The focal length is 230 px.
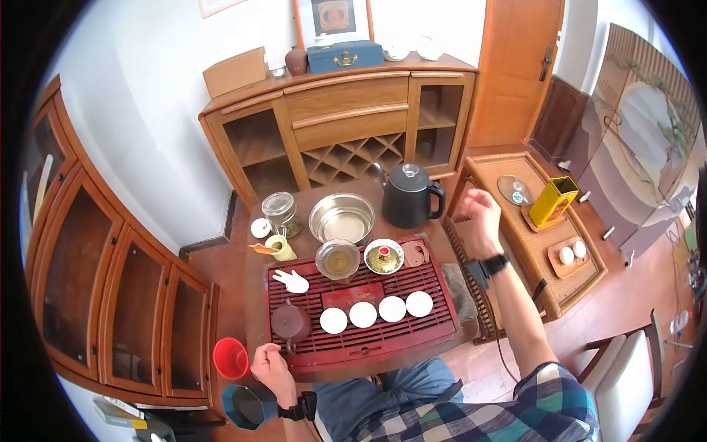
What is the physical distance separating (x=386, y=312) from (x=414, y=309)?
55 millimetres

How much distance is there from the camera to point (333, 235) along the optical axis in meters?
0.604

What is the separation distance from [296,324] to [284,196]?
343 mm

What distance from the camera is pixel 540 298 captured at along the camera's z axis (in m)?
0.507

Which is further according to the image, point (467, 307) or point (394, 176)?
point (394, 176)

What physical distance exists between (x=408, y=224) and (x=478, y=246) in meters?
0.257

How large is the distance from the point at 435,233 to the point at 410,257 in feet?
0.538

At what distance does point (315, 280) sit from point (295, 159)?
74.3 cm

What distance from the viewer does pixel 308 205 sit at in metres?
0.733

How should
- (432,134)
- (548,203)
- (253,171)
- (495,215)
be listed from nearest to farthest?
(495,215) < (548,203) < (253,171) < (432,134)

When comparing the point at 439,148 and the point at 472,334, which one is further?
the point at 439,148

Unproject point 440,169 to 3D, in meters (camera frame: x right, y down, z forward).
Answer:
(0.469, -0.318, 1.418)

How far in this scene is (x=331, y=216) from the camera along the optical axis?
623 millimetres

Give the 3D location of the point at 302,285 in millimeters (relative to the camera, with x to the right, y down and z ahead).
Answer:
(-149, 152, 482)

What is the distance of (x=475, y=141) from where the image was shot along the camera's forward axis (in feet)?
5.753

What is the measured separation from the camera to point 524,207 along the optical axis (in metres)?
0.687

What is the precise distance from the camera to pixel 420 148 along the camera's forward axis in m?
1.804

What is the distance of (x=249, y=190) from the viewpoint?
3.667 ft

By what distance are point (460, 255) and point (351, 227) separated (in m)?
0.660

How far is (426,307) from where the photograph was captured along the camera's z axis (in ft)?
1.379

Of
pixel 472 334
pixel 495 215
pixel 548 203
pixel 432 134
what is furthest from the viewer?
pixel 432 134

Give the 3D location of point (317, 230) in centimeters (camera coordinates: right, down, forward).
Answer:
(-14.0, 3.4, 61.7)

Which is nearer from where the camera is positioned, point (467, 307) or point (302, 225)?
point (467, 307)
